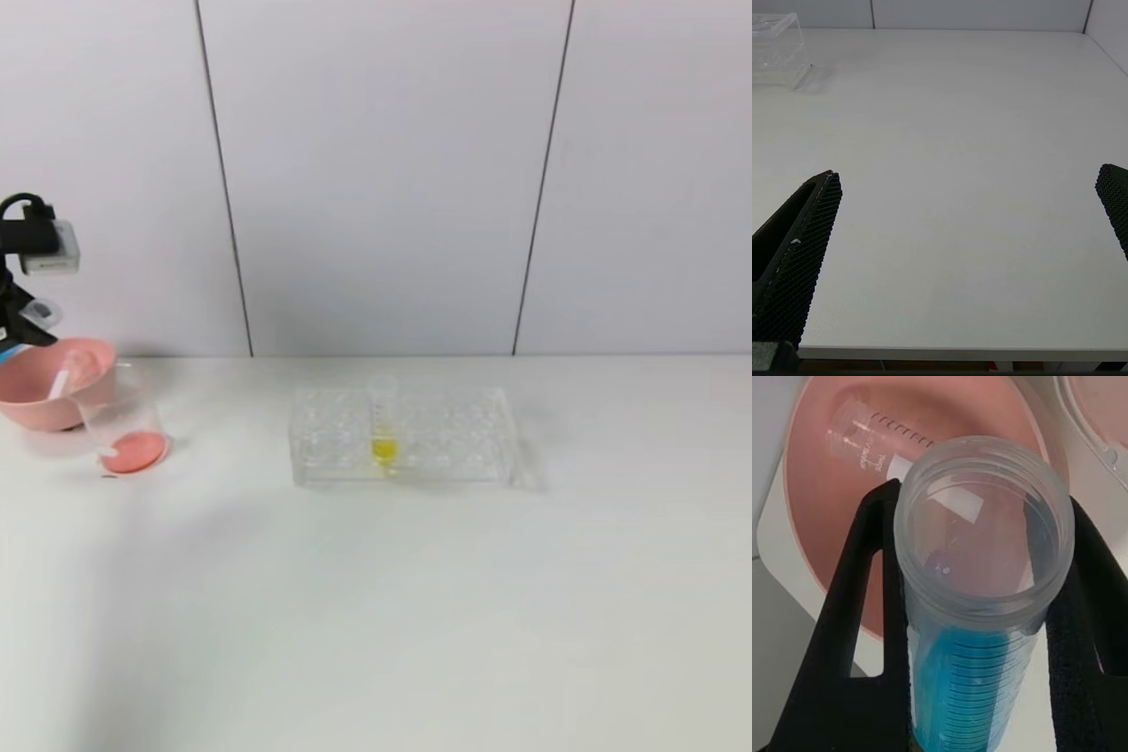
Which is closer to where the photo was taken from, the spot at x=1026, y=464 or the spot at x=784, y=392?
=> The spot at x=1026, y=464
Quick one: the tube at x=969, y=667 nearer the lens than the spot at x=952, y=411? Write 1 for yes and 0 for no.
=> 1
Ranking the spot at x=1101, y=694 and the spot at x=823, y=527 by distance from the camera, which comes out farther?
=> The spot at x=823, y=527
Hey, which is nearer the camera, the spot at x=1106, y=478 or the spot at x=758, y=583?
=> The spot at x=1106, y=478
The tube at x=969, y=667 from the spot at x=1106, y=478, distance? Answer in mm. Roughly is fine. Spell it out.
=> One hundred ninety-four millimetres
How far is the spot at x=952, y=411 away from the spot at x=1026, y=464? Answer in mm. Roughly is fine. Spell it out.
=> One hundred ninety-seven millimetres
